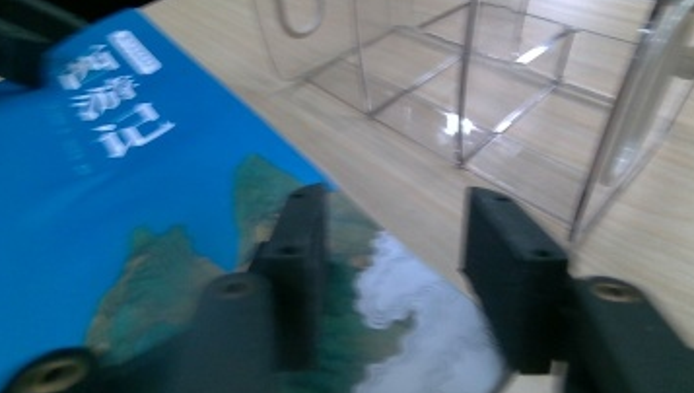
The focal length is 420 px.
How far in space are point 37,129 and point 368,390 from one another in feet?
0.578

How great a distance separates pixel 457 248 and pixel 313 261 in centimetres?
15.8

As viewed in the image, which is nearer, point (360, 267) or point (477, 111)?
point (360, 267)

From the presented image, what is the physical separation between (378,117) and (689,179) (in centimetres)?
19.1

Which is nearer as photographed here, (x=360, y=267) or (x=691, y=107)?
(x=360, y=267)

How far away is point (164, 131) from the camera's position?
169mm

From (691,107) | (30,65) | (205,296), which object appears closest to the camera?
(205,296)

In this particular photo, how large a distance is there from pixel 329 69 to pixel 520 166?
18.1cm

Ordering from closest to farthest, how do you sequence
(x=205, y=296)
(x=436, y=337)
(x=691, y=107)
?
(x=205, y=296)
(x=436, y=337)
(x=691, y=107)

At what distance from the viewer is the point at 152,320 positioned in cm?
9.5

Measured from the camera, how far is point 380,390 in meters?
0.081

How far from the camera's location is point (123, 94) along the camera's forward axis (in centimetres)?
18.6

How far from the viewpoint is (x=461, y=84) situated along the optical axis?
0.719 feet

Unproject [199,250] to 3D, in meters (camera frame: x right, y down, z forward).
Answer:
(-0.039, 0.014, 0.113)

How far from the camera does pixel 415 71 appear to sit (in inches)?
13.37

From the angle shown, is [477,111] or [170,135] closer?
[170,135]

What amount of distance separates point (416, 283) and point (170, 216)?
0.081m

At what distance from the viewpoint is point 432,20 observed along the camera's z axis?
0.391 m

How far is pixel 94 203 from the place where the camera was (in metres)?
0.150

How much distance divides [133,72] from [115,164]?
0.055 meters

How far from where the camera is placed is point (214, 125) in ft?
0.553

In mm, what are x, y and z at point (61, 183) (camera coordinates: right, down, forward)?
(-105, -5, 158)

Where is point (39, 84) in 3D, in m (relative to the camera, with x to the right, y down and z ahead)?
(-0.140, -0.051, 0.195)
